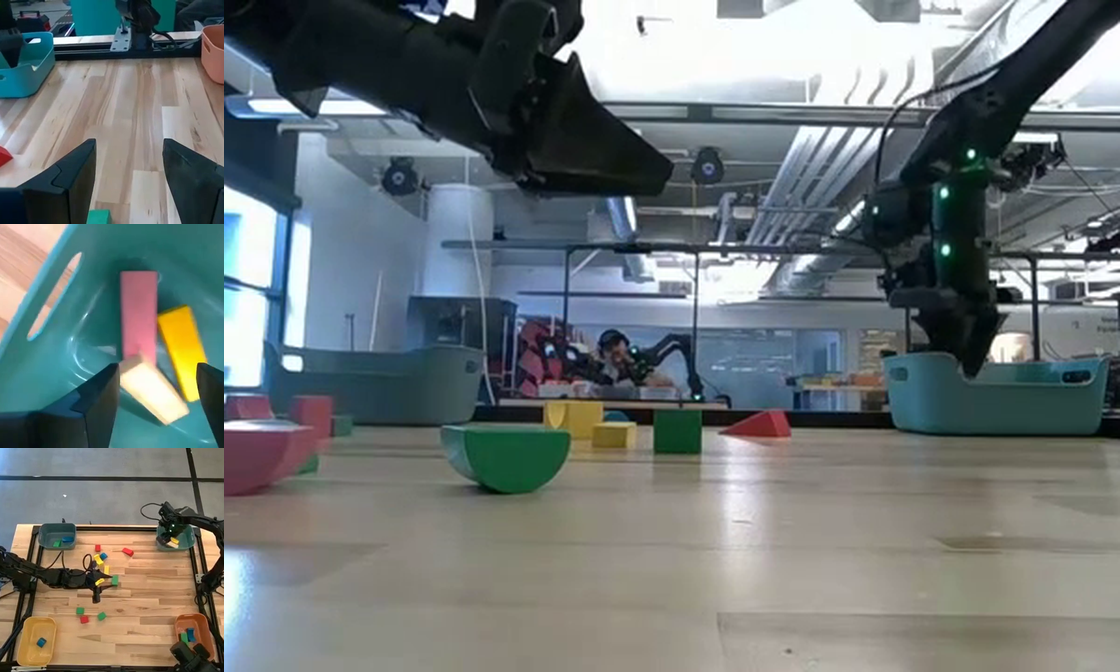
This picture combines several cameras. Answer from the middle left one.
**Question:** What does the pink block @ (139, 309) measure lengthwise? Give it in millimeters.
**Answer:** 53 millimeters.

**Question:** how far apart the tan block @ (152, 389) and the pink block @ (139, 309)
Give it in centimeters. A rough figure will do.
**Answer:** 5 centimeters.

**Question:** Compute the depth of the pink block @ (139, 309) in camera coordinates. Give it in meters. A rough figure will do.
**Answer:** 0.13 meters.

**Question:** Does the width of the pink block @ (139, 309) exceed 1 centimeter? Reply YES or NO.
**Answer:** YES.

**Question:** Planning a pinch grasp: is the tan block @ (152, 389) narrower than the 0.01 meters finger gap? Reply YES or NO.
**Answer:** NO.

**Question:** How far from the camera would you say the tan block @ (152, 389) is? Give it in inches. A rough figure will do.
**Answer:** 5 inches.

